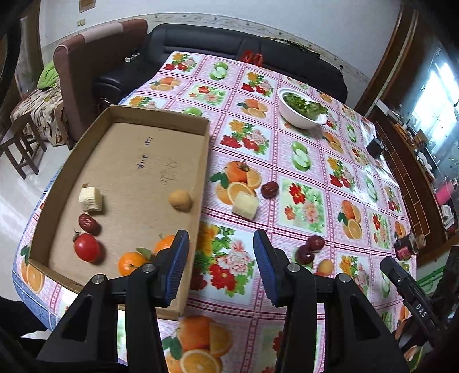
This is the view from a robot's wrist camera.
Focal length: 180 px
(1) If a vertical crop line were drawn between the tomato at pixel [86, 246] and the small yellow fruit at pixel [180, 200], which side, left or right, should you keep to retain the tomato at pixel [86, 246]?
Solution: Left.
(2) To grab the cardboard tray at pixel [137, 154], should the gripper move toward the left or right side of the image?
Solution: Left.
(3) Which statement about distance from the camera is false: the tomato at pixel [86, 246] is nearer or the small yellow fruit at pixel [180, 200] is nearer?
Solution: The small yellow fruit is nearer.
(4) If a person described the small yellow fruit at pixel [180, 200] as being to the left of the tomato at pixel [86, 246] here, did they make an error?
Solution: Yes.
